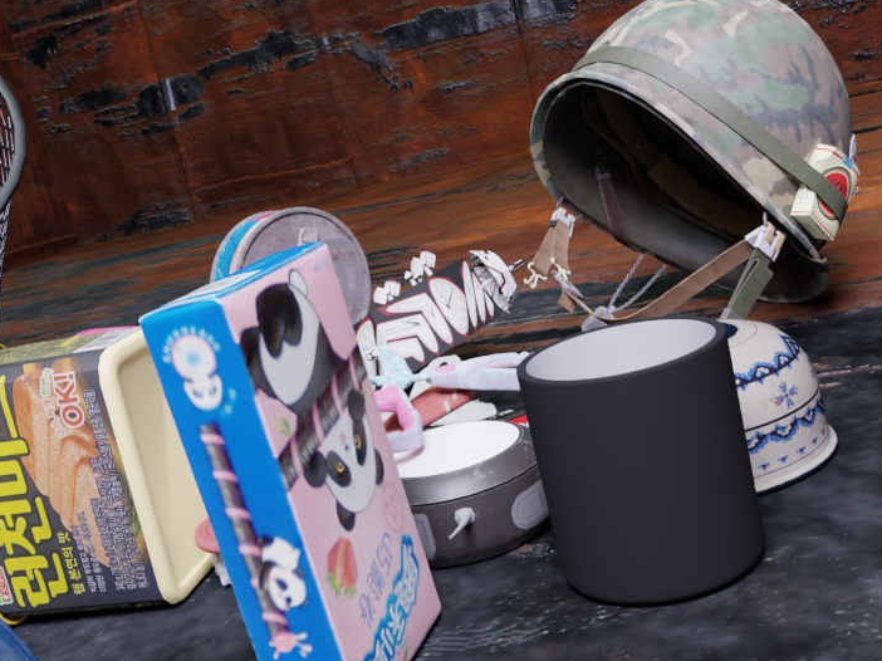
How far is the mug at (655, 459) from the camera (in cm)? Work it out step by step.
Opposite edges: (616, 325), (668, 602)
Physical size: about 11.2 cm
Size in pixels = sqrt((668 - 616)^2 + (602 - 325)^2) = 282 px
Focal length: about 1150 px
Depth = focal length * physical size / size in pixels = 1150 * 11.2 / 282 = 45.7 cm
